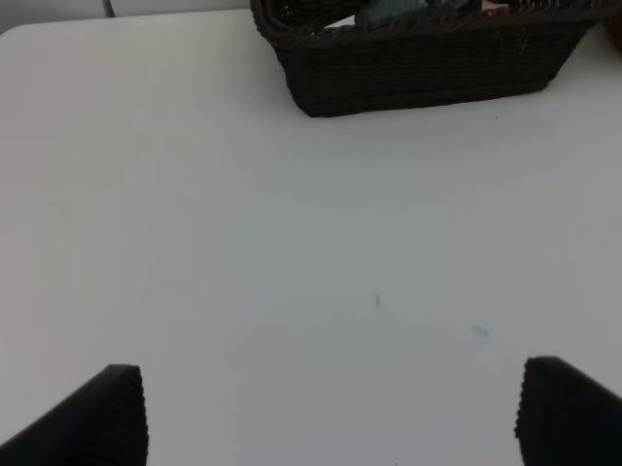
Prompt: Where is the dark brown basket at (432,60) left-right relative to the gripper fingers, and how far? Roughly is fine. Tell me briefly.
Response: Maybe 9 centimeters to the right.

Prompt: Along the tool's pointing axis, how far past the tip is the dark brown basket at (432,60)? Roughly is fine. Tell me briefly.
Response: The dark brown basket at (432,60): 36 centimeters.

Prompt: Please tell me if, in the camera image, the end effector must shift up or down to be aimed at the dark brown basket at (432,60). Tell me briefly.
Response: Up, in its own frame.

